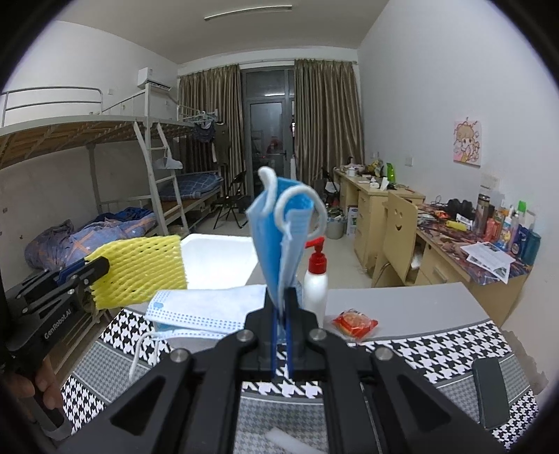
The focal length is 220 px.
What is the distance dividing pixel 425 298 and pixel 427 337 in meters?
0.137

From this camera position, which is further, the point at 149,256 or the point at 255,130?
the point at 255,130

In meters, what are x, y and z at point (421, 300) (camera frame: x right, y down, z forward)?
(0.349, 0.154, 0.429)

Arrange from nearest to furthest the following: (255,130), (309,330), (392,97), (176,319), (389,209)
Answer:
1. (309,330)
2. (176,319)
3. (389,209)
4. (392,97)
5. (255,130)

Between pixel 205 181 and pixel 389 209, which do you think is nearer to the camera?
pixel 389 209

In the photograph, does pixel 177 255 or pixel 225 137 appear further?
pixel 225 137

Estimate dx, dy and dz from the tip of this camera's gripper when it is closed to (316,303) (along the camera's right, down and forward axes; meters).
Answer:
(0.054, 0.062, 0.180)

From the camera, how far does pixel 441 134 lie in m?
1.191

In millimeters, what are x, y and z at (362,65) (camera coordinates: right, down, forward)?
(1411, -2934, 2545)

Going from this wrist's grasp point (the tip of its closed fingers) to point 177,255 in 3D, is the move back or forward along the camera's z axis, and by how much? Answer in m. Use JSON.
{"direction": "forward", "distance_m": 0.076}

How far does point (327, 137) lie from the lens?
10.891ft

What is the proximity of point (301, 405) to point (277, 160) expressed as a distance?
3.874 meters

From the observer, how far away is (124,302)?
0.171 meters

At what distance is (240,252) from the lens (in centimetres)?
40.1

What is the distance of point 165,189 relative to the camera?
2994 mm

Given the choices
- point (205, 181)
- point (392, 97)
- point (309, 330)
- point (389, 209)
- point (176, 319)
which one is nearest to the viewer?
point (309, 330)

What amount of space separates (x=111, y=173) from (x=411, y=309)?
3085 mm

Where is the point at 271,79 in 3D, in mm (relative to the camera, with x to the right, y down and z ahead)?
(-141, -2893, 3133)

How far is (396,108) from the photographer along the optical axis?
1875 mm

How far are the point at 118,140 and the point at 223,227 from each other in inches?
77.34

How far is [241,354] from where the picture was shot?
0.224 feet

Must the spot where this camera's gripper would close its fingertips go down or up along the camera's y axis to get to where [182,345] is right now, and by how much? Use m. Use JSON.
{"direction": "down", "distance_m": 0.038}

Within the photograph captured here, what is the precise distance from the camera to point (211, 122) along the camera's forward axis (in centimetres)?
255.9

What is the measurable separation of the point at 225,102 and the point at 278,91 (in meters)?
0.976

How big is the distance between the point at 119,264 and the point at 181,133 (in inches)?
137.30

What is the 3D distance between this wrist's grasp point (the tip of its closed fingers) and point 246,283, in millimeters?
150

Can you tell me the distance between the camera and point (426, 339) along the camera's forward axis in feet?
1.053
